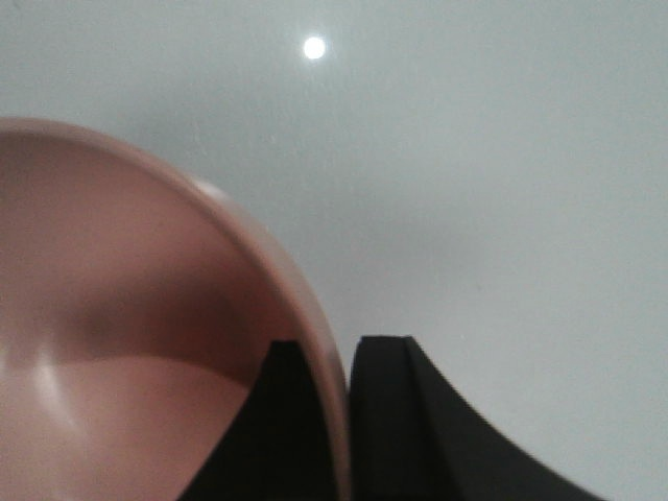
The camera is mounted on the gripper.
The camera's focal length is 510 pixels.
Out of the spot at pixel (309, 346) and the spot at pixel (317, 288), closest to the camera is the spot at pixel (309, 346).
The distance between the lens and the spot at pixel (443, 389) is 9.0 cm.
In camera coordinates, the spot at pixel (601, 66) has a depth of 26.5 cm.
The z-distance from the camera to the spot at pixel (603, 412) is 23.4 cm.
distance from the spot at pixel (317, 288) to the spot at pixel (601, 66) is roughly 18.4 cm
The distance between the lens and the spot at pixel (537, 461) is 7.1 cm.
Seen from the camera, the spot at pixel (380, 442) lies at a depth of 8.1 cm.
